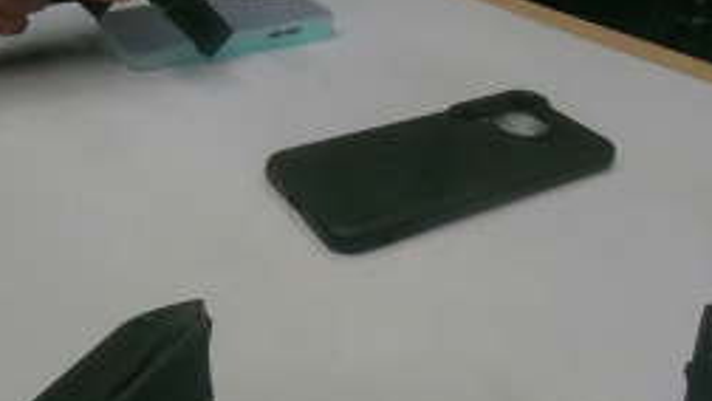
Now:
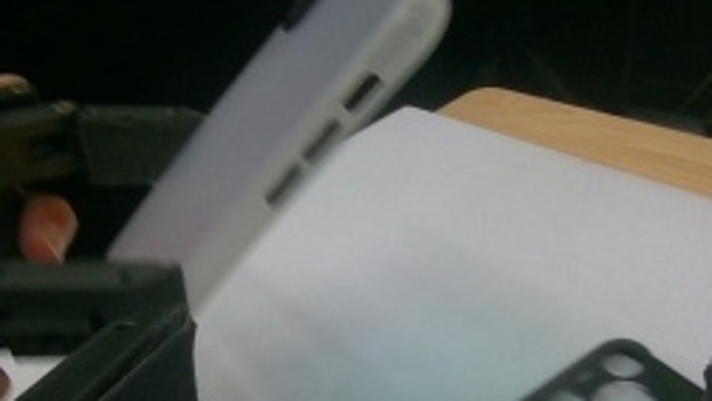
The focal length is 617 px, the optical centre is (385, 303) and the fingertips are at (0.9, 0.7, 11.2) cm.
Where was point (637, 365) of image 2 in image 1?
[534, 105]
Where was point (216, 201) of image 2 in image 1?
out of view
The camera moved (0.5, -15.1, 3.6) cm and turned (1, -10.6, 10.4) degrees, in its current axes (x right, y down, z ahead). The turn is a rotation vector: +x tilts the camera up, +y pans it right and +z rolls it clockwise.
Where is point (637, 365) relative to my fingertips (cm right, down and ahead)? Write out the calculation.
In image 1: (534, 105)
Lens distortion: small
Corrected for the turn = (534, 105) rotated by (-1, 10.6, -10.4) degrees = (619, 70)
Shift in y = 70 - 365 = -295 px
Pixels from centre = 70 - 303 = -233 px
Depth = (focal length * move down - pixels from centre * move ahead) / shift = (617 * (-15.1) - (-233) * 3.6) / (-295) = (-9316.7 - (-838.8)) / (-295) = -8477.9 / (-295) = 28.7 cm
Right of the camera = (x - centre x) * depth / focal length = (637 - 385) * 28.7 / 617 = 11.7 cm
Down from the camera = (y - centre y) * depth / focal length = (365 - 303) * 28.7 / 617 = 2.9 cm
From the fingertips = (right, down, depth) - fingertips = (11.7, 2.9, 28.7) - (0.9, 0.7, 11.2) = (10.8, 2.2, 17.5) cm
Would the fingertips close on that exact spot? no
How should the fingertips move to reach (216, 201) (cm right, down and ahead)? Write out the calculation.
In image 1: out of view, so can't triangulate
Estimated depth ~ 14.7 cm
Right of the camera = (x - centre x) * depth / focal length = (216 - 385) * 14.7 / 617 = -4.0 cm
Down from the camera = (y - centre y) * depth / focal length = (201 - 303) * 14.7 / 617 = -2.4 cm
From the fingertips = (right, down, depth) - fingertips = (-4.0, -2.4, 14.7) - (0.9, 0.7, 11.2) = (-4.9, -3.1, 3.5) cm
Would the fingertips close on that exact spot? no
